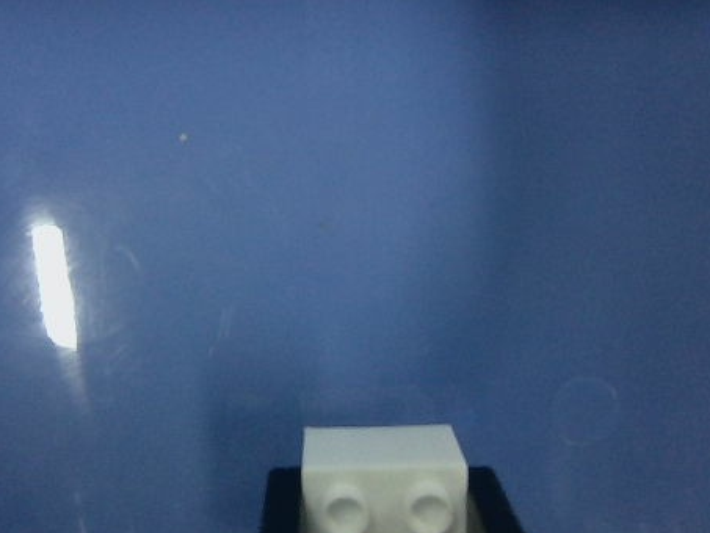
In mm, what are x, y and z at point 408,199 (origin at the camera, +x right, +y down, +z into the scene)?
(12, -15, 162)

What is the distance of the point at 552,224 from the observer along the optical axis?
16.5 centimetres

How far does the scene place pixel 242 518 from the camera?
0.550 feet

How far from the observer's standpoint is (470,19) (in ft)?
0.517

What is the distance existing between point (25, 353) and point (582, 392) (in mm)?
126

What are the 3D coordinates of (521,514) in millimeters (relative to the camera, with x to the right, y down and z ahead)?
(39, 58, 174)

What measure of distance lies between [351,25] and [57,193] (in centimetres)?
7.3

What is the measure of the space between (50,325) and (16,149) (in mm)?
39

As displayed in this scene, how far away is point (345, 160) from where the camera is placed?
0.159 meters

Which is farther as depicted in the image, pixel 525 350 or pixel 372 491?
pixel 525 350

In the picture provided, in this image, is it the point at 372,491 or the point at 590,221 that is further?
the point at 590,221

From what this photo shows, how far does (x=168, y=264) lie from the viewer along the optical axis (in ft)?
0.521

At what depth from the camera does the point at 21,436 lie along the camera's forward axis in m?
0.161

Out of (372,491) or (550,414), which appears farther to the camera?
(550,414)

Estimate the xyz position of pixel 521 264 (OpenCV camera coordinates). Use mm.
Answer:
(37, -1, 166)

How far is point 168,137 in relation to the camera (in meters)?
0.155

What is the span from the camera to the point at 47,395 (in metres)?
0.160

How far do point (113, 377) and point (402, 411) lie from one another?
2.58 inches

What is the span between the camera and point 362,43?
0.513 ft

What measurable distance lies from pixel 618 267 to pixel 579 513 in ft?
0.193

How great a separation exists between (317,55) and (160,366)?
0.077m
